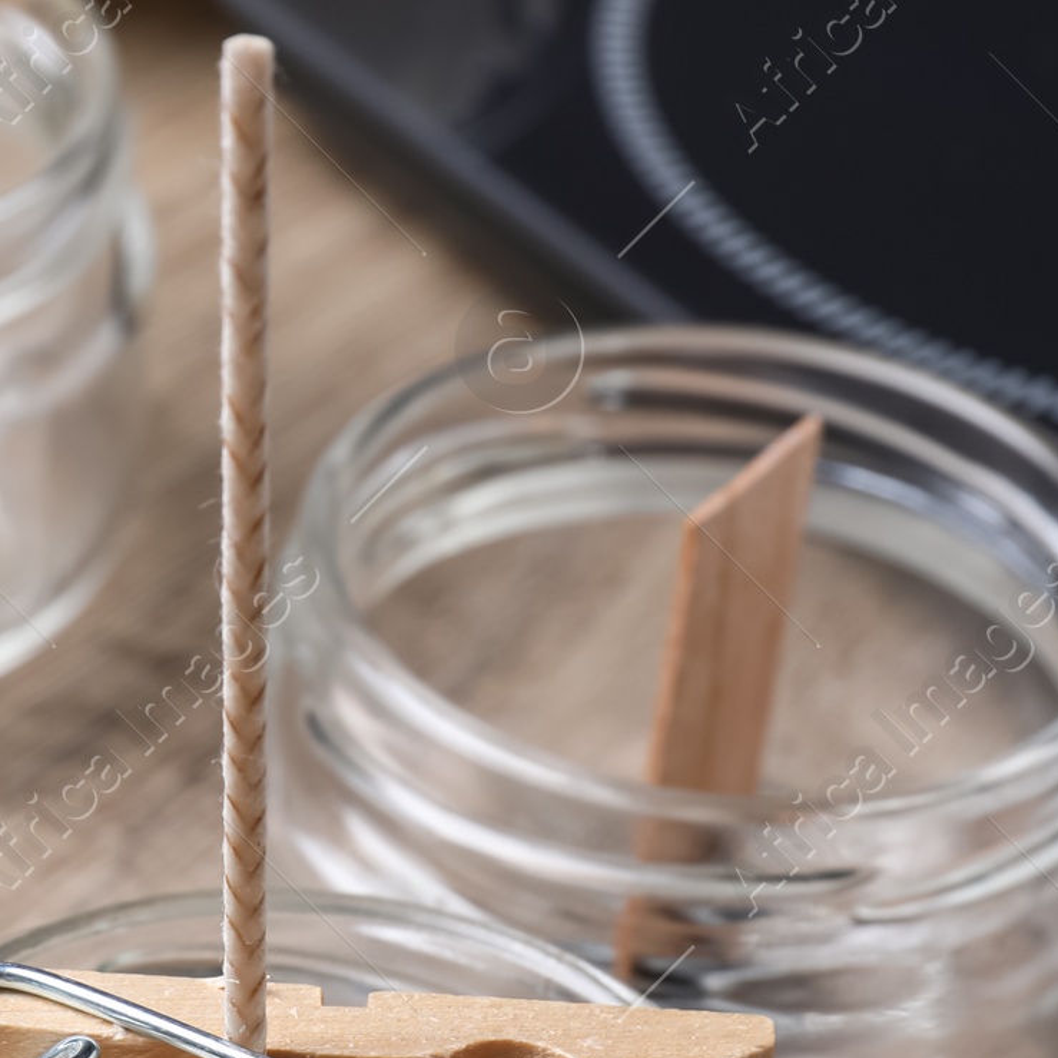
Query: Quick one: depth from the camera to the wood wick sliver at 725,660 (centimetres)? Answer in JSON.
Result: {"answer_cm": 37.4}
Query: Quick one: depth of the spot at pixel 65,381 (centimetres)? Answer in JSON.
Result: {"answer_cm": 42.1}
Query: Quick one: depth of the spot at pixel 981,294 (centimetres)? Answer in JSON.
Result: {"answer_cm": 44.9}
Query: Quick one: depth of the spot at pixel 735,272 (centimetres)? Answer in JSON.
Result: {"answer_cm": 44.8}
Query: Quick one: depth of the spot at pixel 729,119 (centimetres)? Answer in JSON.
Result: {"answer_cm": 46.7}
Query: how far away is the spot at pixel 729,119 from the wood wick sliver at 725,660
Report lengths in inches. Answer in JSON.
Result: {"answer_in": 4.2}
